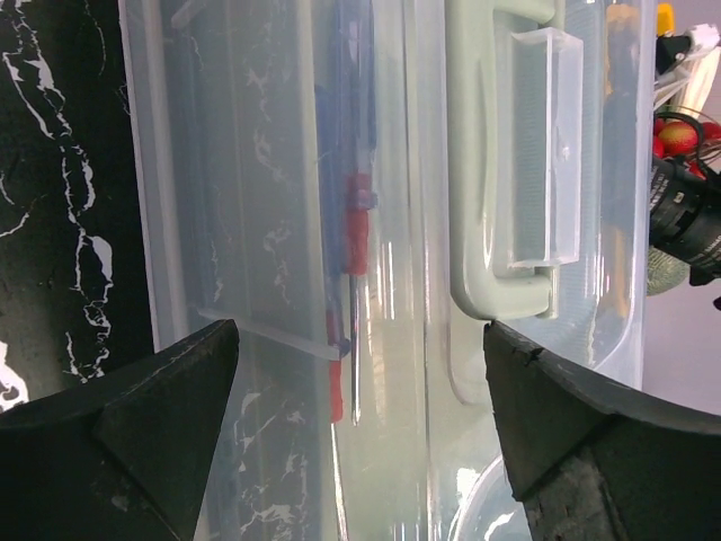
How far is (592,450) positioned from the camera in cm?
7.8

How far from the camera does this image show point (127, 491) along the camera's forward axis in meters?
0.081

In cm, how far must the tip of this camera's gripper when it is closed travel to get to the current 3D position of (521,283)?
5.9

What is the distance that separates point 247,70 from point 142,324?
0.636ft

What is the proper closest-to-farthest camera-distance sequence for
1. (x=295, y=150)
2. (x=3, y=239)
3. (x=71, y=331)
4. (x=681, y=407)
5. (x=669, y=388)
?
(x=681, y=407) < (x=295, y=150) < (x=3, y=239) < (x=71, y=331) < (x=669, y=388)

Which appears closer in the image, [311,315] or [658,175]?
[311,315]

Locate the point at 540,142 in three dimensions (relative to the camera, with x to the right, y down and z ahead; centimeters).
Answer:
(5.9, -4.4, 14.6)

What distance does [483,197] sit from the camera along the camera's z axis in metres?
0.129

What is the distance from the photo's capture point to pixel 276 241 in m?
0.135

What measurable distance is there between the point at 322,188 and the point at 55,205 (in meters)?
0.195

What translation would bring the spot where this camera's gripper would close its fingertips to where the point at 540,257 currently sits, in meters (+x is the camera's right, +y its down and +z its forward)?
(0.063, -0.025, 0.002)

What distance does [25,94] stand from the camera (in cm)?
22.8

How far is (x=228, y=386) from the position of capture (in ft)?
0.457

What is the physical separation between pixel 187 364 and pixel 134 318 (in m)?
0.188

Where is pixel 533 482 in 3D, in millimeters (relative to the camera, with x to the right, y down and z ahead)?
(41, 50, 104)

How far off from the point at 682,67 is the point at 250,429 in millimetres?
375

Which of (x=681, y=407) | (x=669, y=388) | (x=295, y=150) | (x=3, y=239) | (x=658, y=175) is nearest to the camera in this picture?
(x=681, y=407)

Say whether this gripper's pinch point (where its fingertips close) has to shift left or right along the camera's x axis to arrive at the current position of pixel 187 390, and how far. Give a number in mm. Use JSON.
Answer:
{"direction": "left", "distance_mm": 41}

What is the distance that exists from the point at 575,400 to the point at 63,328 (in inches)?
10.46

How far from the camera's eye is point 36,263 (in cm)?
23.6

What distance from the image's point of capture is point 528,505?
0.107 m

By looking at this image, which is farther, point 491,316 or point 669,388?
point 669,388

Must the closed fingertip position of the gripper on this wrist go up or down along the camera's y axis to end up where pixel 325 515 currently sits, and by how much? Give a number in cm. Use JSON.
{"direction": "down", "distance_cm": 5.6}

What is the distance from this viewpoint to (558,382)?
9.2cm

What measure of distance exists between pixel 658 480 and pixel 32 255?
0.283 meters

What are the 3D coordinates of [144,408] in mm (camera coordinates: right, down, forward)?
(-43, 27, 87)

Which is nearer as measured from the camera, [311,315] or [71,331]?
[311,315]
